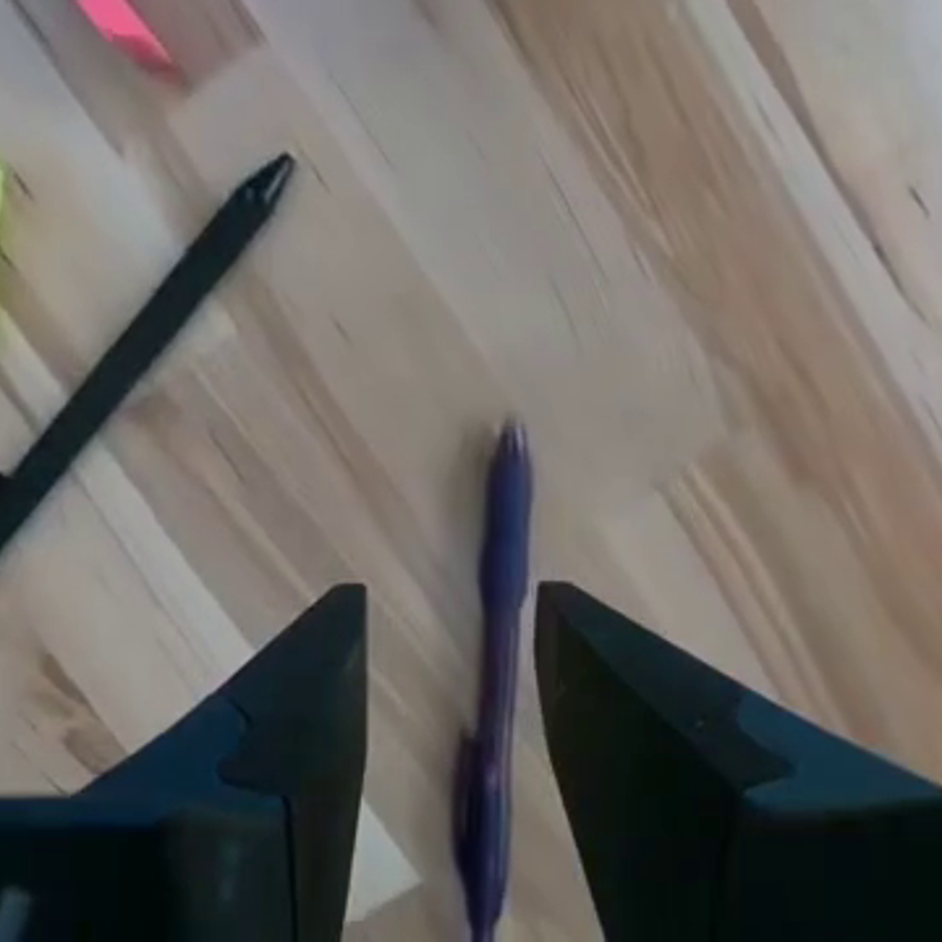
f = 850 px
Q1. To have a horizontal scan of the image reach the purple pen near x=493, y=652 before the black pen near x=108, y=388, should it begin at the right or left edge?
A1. Right

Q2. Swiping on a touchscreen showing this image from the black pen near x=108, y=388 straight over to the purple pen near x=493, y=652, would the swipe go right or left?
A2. Right

